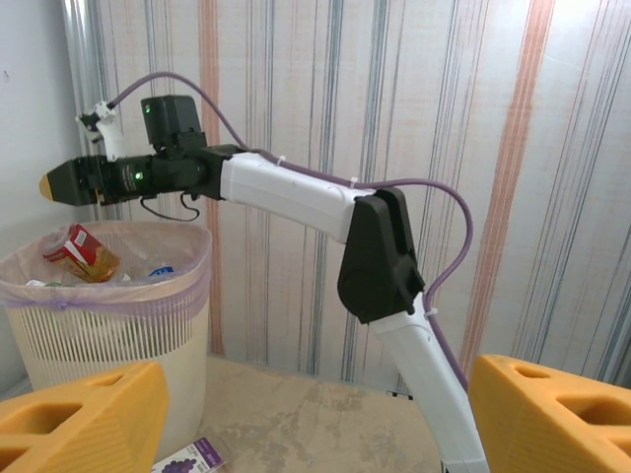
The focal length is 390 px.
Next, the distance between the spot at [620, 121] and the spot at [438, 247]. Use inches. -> 12.7 inches
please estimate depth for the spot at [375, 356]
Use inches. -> 30.6 inches or so.
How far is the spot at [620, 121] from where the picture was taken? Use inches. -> Roughly 22.0 inches.
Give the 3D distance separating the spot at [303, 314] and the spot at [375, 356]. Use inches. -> They're about 6.6 inches apart.
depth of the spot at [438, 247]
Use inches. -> The spot at [438, 247] sits about 26.8 inches away.
